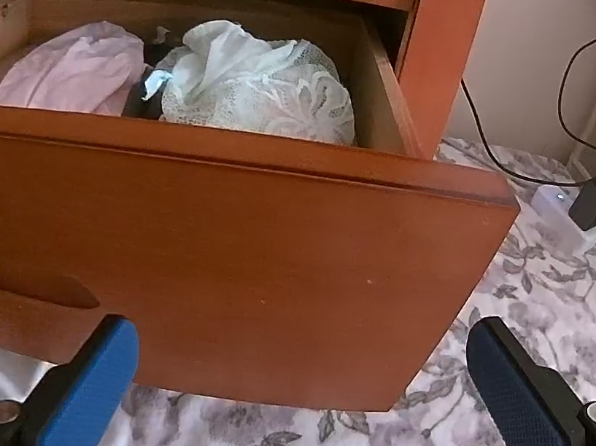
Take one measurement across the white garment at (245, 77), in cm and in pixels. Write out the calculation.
Physical span ≈ 12.8 cm
Opposite edges: (159, 66), (346, 90)
Apparent span = sqrt((346 - 159)^2 + (90 - 66)^2) = 189 px
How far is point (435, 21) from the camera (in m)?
0.28
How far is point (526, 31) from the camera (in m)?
0.63
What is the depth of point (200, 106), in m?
0.24
